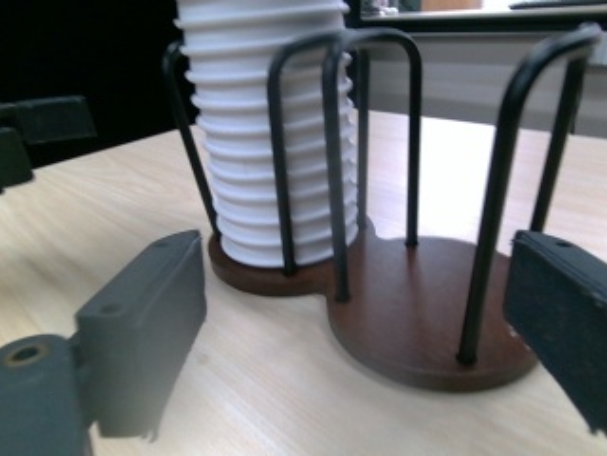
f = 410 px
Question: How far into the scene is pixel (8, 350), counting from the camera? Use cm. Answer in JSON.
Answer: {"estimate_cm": 6.0}

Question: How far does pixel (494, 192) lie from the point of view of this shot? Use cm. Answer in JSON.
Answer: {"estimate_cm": 12.2}

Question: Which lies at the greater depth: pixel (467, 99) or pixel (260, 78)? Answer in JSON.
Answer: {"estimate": "pixel (467, 99)"}

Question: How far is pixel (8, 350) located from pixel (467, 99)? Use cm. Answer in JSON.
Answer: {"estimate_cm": 162.7}

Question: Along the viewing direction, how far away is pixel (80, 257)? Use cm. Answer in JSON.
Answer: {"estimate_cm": 28.9}

